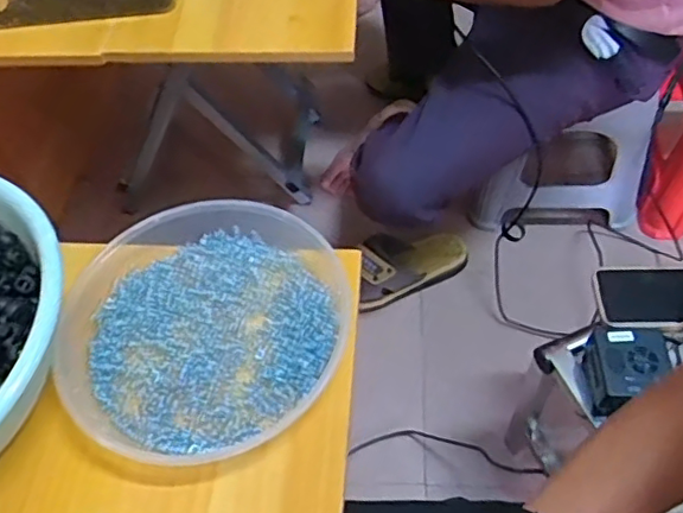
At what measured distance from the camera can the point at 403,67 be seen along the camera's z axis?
1178mm

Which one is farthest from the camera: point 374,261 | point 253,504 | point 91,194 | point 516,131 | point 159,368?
point 91,194

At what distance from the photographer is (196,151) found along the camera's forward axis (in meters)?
1.319

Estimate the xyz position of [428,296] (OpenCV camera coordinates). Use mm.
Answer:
(147, 67, 1105)

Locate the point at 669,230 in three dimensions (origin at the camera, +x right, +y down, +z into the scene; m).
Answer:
(0.565, -0.044, 1.113)

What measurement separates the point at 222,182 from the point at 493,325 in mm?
615

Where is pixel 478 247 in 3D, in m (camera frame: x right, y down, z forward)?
(0.241, -0.016, 1.147)

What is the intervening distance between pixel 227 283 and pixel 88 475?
18.1cm

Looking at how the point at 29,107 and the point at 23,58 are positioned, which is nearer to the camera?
the point at 23,58

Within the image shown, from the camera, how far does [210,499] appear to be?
18.82 inches

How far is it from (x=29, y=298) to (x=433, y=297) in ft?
2.325

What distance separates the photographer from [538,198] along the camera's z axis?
1.122 meters

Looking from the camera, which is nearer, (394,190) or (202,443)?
(202,443)

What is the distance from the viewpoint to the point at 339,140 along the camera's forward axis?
4.417ft

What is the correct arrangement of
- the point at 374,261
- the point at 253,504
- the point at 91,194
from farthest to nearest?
the point at 91,194
the point at 374,261
the point at 253,504

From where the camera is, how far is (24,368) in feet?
1.543

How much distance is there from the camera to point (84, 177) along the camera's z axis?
121.7 centimetres

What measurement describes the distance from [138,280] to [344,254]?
7.05 inches

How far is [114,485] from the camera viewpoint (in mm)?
489

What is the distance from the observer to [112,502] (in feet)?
1.586

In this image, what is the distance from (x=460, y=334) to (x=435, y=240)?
0.566ft

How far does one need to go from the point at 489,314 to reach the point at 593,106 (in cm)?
38.0
